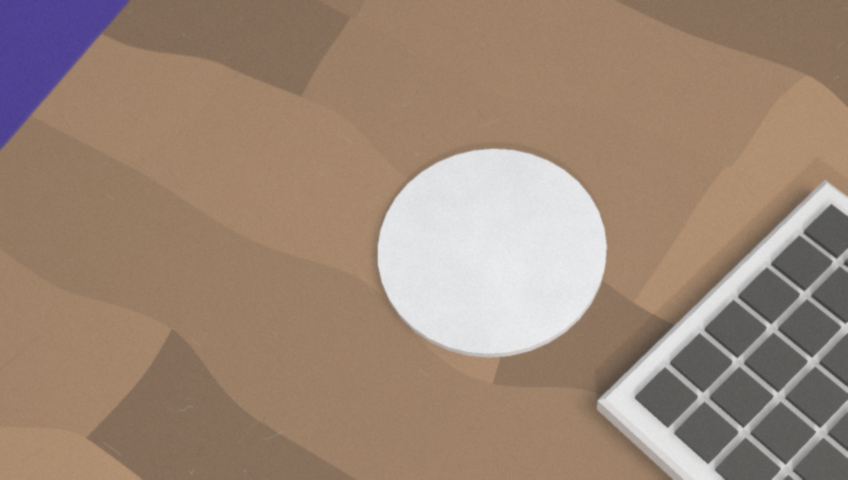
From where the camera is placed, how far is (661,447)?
1.424ft

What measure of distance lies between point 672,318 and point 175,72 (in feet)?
0.818

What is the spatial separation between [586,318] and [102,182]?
218 mm

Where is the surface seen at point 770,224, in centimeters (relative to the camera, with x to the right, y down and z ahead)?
(13.9, -0.6, 48.5)

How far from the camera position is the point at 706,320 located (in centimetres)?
45.4

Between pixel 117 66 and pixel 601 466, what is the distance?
0.285 m

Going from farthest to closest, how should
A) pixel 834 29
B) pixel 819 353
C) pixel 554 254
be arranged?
pixel 834 29 > pixel 554 254 > pixel 819 353

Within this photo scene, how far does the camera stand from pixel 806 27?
526 mm

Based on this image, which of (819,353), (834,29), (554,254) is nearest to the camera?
(819,353)

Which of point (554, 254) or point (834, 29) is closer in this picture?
point (554, 254)

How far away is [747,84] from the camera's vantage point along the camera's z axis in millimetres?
516

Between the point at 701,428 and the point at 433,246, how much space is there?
0.130 metres

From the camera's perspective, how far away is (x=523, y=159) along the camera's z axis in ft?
1.660

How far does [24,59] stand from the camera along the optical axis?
1.582 m

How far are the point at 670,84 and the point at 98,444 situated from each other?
0.280 metres

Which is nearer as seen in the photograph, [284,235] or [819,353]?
[819,353]

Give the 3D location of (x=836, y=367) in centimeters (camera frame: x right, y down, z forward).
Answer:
(15.0, 4.6, 43.8)

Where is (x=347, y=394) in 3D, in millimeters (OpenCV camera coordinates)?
(-30, 60, 471)

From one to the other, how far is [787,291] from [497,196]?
122 millimetres

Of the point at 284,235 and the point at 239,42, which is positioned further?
the point at 239,42

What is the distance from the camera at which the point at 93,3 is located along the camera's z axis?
1614mm

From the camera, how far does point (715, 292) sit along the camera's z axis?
0.459 m

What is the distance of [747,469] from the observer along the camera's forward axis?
0.424m
